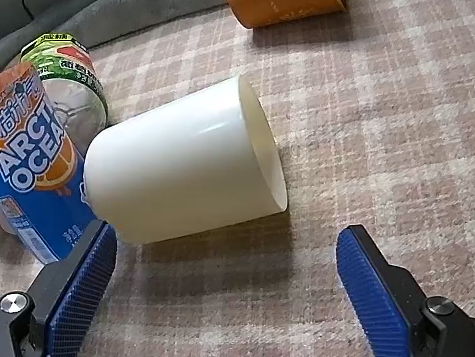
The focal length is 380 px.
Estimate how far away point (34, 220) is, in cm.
17.6
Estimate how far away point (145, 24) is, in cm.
38.7
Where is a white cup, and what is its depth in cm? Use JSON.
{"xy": [191, 165], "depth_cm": 16.9}
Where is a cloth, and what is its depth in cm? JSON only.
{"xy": [466, 116], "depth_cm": 19.3}
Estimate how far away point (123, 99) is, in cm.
33.0
